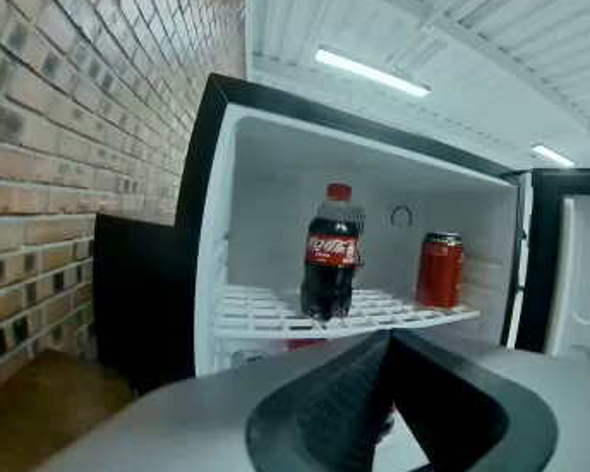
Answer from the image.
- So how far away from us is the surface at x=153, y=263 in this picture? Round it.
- 2 feet from the camera.
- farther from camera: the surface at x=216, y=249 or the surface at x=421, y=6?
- The surface at x=421, y=6.
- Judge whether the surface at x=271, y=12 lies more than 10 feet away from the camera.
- Nope
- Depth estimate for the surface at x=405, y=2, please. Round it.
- I'd estimate 4 feet.
